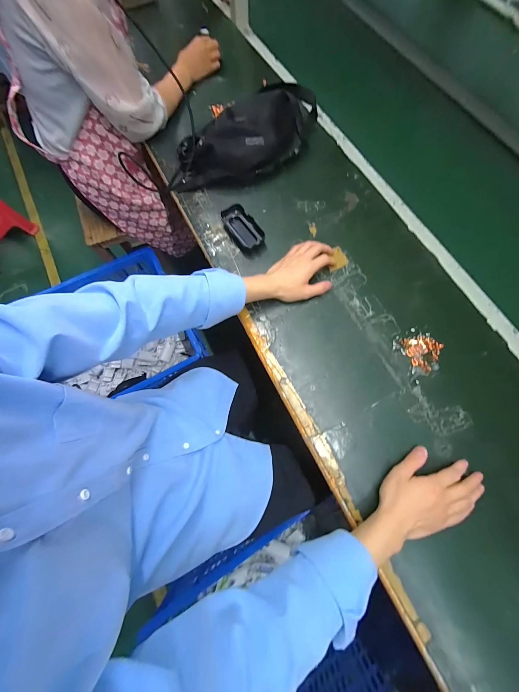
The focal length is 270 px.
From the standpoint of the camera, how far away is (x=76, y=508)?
265mm

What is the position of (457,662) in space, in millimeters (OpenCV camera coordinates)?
(267, 428, 361)

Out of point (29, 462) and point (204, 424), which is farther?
point (204, 424)

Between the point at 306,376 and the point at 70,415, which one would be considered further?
the point at 306,376

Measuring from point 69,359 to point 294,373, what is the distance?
340 mm

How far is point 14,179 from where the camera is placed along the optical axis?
1.49 m

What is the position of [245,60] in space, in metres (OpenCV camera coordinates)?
(-0.037, -0.776, 0.728)

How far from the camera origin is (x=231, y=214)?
22.48 inches

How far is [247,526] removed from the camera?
492 mm

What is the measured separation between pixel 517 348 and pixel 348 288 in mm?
308

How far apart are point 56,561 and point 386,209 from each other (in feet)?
2.43

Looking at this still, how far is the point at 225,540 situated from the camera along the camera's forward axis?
483mm

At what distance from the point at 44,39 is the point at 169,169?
0.26m

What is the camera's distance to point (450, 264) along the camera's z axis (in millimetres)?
534

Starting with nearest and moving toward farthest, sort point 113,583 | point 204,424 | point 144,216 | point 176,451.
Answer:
point 113,583
point 176,451
point 204,424
point 144,216

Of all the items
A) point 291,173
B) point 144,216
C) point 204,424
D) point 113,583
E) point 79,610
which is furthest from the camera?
point 144,216

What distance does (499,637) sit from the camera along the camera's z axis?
14.54 inches

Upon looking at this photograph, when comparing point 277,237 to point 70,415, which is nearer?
point 70,415

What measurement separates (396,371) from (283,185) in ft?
1.52

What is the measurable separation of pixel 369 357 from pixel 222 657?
17.14 inches

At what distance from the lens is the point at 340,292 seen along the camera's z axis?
52.7 centimetres

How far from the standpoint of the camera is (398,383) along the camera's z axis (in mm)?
470

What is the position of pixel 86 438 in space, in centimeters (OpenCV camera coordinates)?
(-20.7, 11.0, 32.0)
